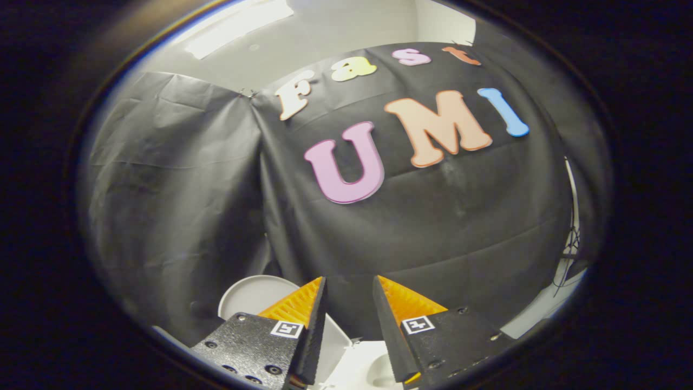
Input: At what distance from the camera does the black cloth wall located at 444,227 appear in centimetres?
Output: Maybe 52.4 cm.
Input: Seen from the camera, which is farther off, the surface at 444,120 or the surface at 278,78?
Output: The surface at 278,78 is deeper.
Input: Which lies at the greater depth: the surface at 389,134 or the surface at 324,114?
Output: The surface at 324,114 is deeper.
Input: Estimate how far from the lens the surface at 299,252 is. In centimetres, please.
Output: About 66.4 cm.
Input: What's the range from the camera to the surface at 347,310 in centimetres?
Output: 60.6 cm or so.
Input: I'd like the distance from the camera to the surface at 223,157. In centimetres, please.
Output: That's 62.9 cm.
